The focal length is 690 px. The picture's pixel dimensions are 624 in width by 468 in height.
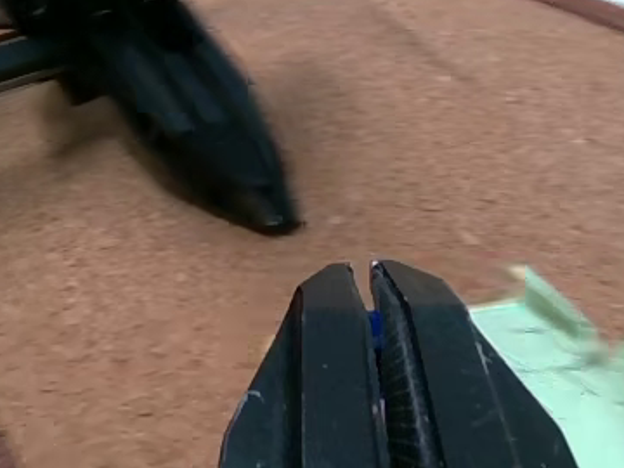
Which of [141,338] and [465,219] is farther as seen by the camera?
[465,219]

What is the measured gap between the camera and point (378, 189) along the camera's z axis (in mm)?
197

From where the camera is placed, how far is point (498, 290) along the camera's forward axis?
167 millimetres

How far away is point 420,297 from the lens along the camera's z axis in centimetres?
8.3

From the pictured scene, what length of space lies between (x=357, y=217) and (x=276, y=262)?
28 mm

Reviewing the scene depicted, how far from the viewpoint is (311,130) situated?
0.220 metres

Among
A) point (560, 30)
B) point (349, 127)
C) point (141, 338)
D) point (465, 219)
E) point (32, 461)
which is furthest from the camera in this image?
point (560, 30)

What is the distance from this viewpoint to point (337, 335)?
76 mm

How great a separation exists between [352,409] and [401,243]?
0.116 m

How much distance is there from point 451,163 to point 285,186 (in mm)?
54

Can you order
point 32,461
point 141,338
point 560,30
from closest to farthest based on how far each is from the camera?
point 32,461 < point 141,338 < point 560,30

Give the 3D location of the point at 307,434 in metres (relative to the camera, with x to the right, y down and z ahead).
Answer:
(0.000, 0.018, 0.064)

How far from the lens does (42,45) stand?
0.197 metres

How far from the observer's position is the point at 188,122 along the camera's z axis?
0.181 meters

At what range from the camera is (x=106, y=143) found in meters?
0.218

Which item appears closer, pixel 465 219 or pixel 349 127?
pixel 465 219

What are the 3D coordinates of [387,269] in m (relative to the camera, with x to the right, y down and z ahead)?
(0.010, 0.005, 0.094)

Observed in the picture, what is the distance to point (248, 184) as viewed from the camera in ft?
0.592

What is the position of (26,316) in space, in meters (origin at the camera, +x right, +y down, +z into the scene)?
(-0.069, 0.020, 0.164)

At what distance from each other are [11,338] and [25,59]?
0.083 metres

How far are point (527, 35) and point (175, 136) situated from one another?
158 mm

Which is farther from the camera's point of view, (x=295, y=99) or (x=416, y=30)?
(x=416, y=30)

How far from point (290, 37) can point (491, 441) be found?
0.232 metres
